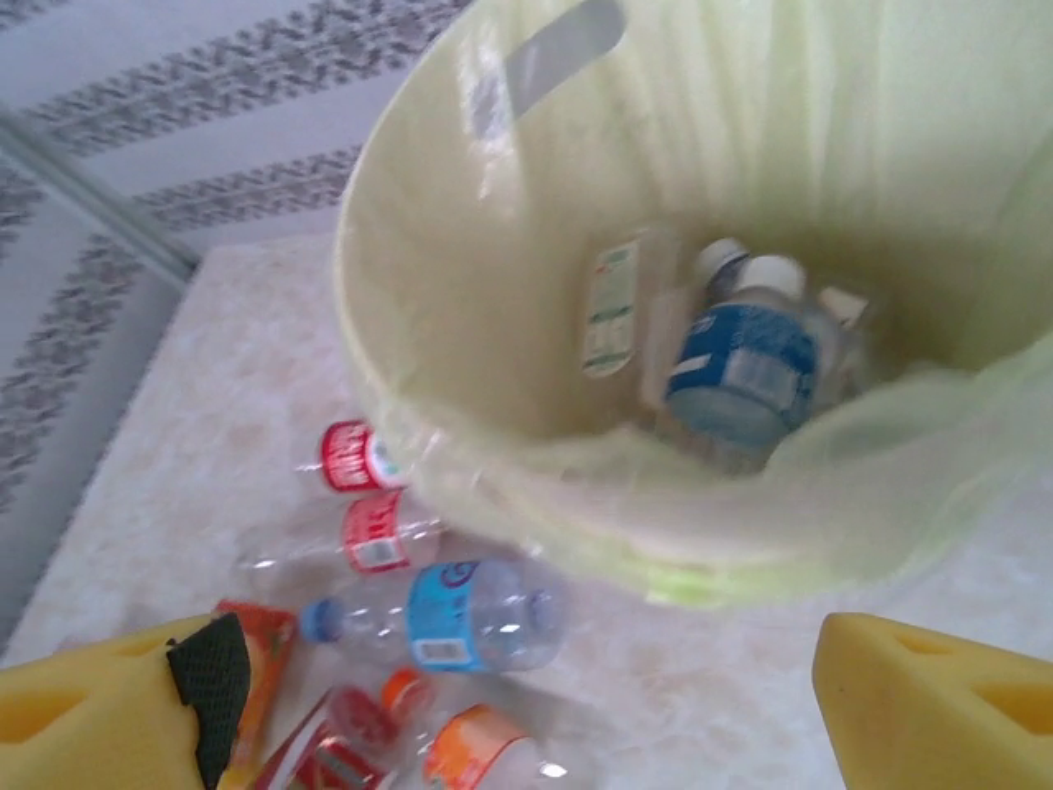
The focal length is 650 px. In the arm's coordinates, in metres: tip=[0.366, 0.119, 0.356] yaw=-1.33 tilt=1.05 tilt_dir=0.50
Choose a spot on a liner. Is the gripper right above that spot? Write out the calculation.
Liner: at (922, 476)
Spot straight below the gripper: (770, 754)
Offset right in the image ≈ 0.064 m
Offset up in the image ≈ 0.035 m
Image right, in the arm's axes = (cos(yaw), sin(yaw)) = (cos(-1.33), sin(-1.33)) = (0.238, -0.971)
Image up, in the arm's axes = (-sin(yaw), cos(yaw)) = (0.971, 0.238)
Move = offset right * image right + offset up * image up = 0.064 * (0.238, -0.971) + 0.035 * (0.971, 0.238) = (0.049, -0.054) m
Goal = tip + move = (0.366, 0.119) + (0.049, -0.054) = (0.415, 0.065) m
Distance to move = sqrt(0.049^2 + (-0.054)^2) = 0.073 m
Lined up (within 0.02 m)? 0.073 >= 0.02, so no
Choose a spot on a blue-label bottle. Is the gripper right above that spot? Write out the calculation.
Blue-label bottle: at (746, 353)
Spot straight below the gripper: (770, 754)
Offset right in the image ≈ 0.035 m, ignoring height (the point only appears left of the landing spot because of the viewpoint)
Offset up in the image ≈ 0.148 m
Image right, in the arm's axes = (cos(yaw), sin(yaw)) = (cos(-1.33), sin(-1.33)) = (0.238, -0.971)
Image up, in the arm's axes = (-sin(yaw), cos(yaw)) = (0.971, 0.238)
Move = offset right * image right + offset up * image up = 0.035 * (0.238, -0.971) + 0.148 * (0.971, 0.238) = (0.152, 0.001) m
Goal = tip + move = (0.366, 0.119) + (0.152, 0.001) = (0.518, 0.120) m
Distance to move = sqrt(0.152^2 + 0.001^2) = 0.152 m
Lined up (within 0.02 m)? 0.152 >= 0.02, so no
